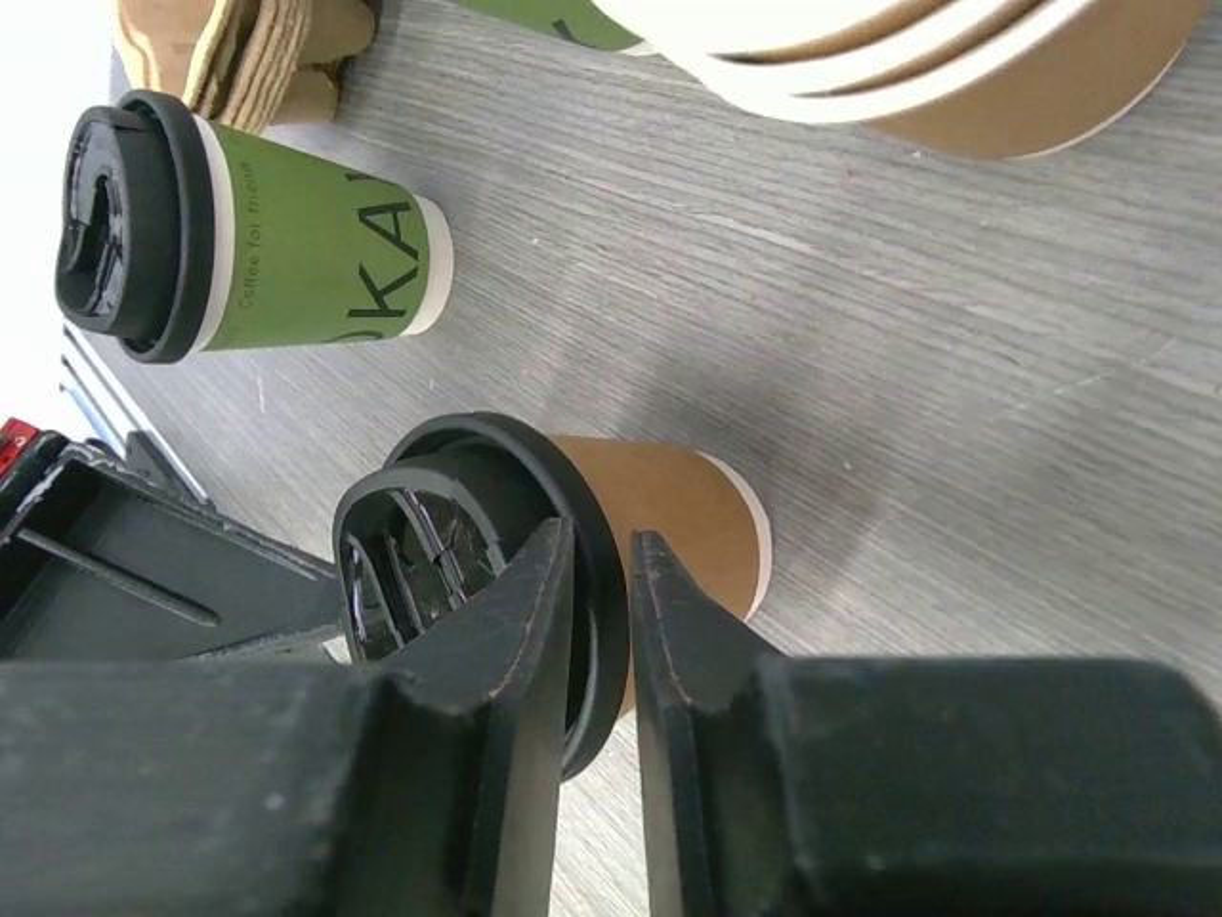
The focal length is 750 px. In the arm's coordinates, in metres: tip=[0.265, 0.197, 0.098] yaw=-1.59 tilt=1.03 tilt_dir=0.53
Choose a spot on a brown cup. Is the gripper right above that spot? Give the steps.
Brown cup: pixel (673, 491)
Spot straight below the gripper: (601, 547)
Gap right in the picture ≈ -0.013 m (as if seen from straight overhead; perspective puts the point's pixel right of the landing spot)
Gap up in the picture ≈ 0.007 m
Picture right, in the arm's axes = (cos(yaw), sin(yaw)) = (cos(-1.59), sin(-1.59)) = (-0.019, -1.000)
Picture up, in the arm's axes = (-sin(yaw), cos(yaw)) = (1.000, -0.019)
Move = gap right × picture right + gap up × picture up = -0.013 × (-0.019, -1.000) + 0.007 × (1.000, -0.019) = (0.007, 0.013) m
Target = tip + move = (0.265, 0.197) + (0.007, 0.013) = (0.272, 0.210) m
Distance to move = √(0.007² + 0.013²) = 0.015 m
Lined up (within 0.02 m)? 0.015 < 0.02, so yes
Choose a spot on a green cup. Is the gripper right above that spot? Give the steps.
Green cup: pixel (214, 237)
Spot straight below the gripper: (601, 547)
Gap right in the picture ≈ -0.149 m
Gap up in the picture ≈ 0.080 m
Picture right, in the arm's axes = (cos(yaw), sin(yaw)) = (cos(-1.59), sin(-1.59)) = (-0.019, -1.000)
Picture up, in the arm's axes = (-sin(yaw), cos(yaw)) = (1.000, -0.019)
Move = gap right × picture right + gap up × picture up = -0.149 × (-0.019, -1.000) + 0.080 × (1.000, -0.019) = (0.083, 0.147) m
Target = tip + move = (0.265, 0.197) + (0.083, 0.147) = (0.348, 0.344) m
Distance to move = √(0.083² + 0.147²) = 0.169 m
Lined up (within 0.02 m)? 0.169 ≥ 0.02, so no
